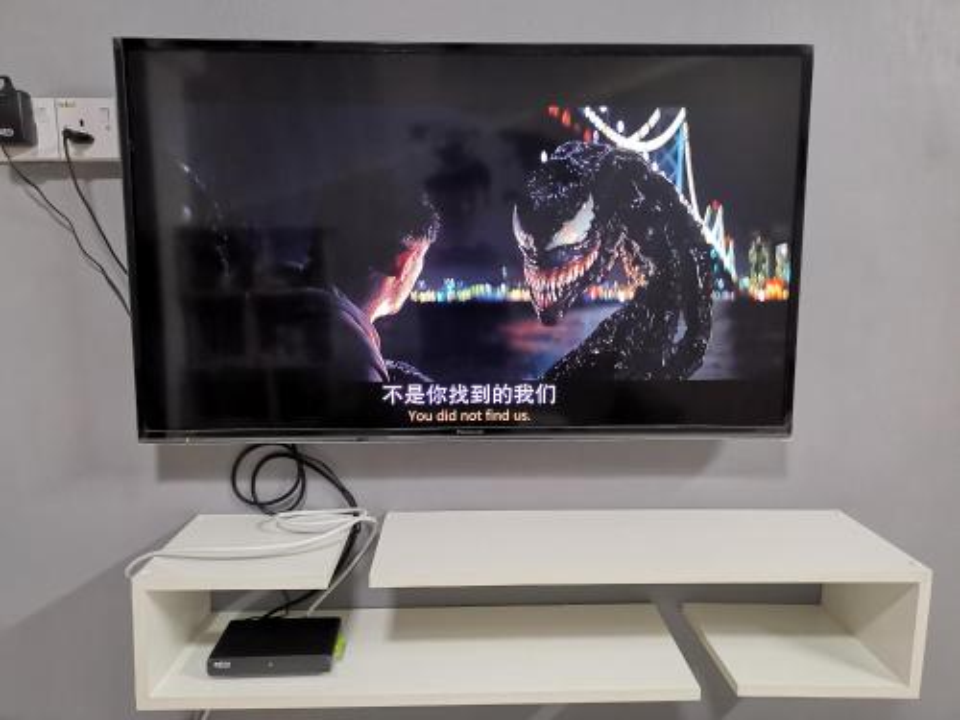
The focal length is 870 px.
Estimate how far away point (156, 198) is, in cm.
116.0
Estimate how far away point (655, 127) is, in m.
1.185
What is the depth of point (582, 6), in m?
1.233
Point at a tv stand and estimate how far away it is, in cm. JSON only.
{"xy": [559, 638], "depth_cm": 122.7}
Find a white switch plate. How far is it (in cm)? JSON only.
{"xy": [91, 123], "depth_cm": 120.1}
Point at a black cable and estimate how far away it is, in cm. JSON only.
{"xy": [288, 498], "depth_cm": 128.8}
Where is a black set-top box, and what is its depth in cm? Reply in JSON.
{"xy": [275, 648], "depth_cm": 114.5}
